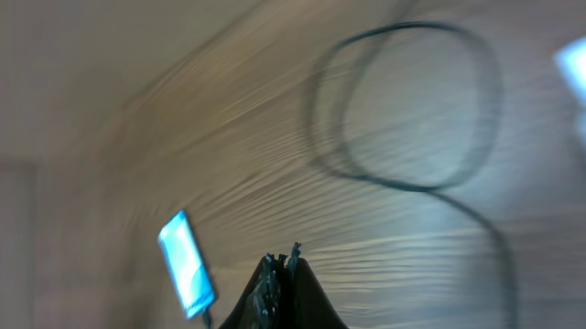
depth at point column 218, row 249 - 18.0 in
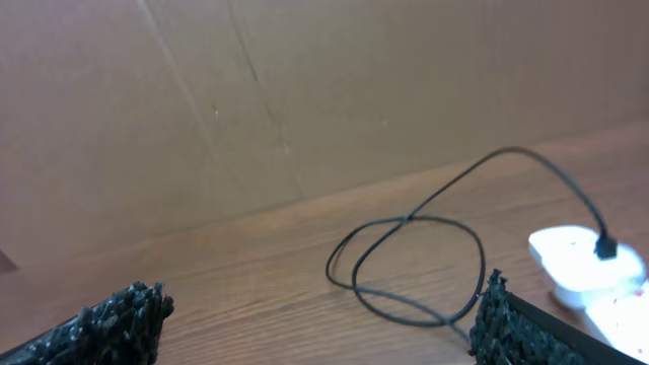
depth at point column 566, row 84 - 21.0 in
